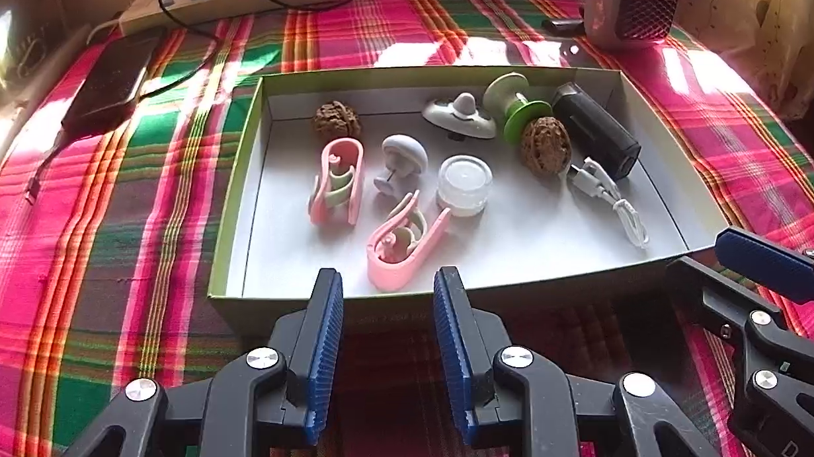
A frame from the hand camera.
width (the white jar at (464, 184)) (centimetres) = 2.7
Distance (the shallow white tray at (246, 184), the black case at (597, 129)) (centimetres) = 19.6
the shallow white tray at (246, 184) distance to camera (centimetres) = 19.4
